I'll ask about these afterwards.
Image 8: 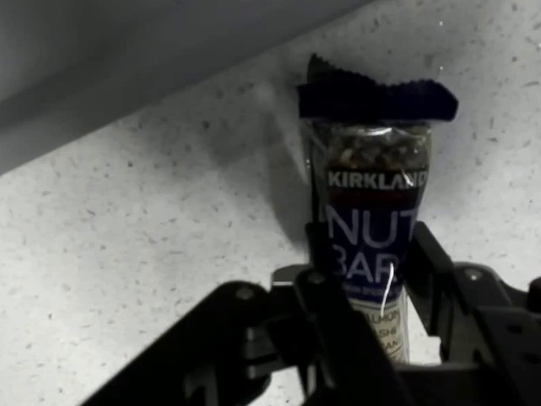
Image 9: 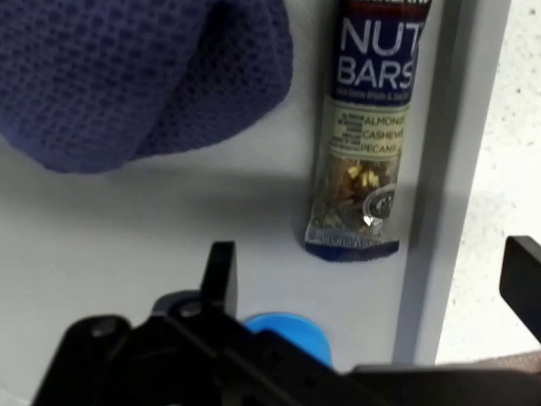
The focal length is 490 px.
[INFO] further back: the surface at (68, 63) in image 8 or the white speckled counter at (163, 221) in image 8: The white speckled counter at (163, 221) in image 8
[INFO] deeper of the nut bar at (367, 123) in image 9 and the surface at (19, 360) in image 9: The surface at (19, 360) in image 9
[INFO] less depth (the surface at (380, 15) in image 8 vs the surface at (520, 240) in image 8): The surface at (380, 15) in image 8
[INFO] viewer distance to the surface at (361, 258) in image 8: 150 mm
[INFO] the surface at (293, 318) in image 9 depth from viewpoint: 280 mm
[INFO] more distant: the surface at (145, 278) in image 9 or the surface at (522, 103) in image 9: The surface at (145, 278) in image 9
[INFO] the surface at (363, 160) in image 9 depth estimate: 210 mm
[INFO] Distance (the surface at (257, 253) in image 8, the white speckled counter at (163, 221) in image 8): 37 mm
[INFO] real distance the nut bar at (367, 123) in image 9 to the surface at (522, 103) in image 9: 71 mm
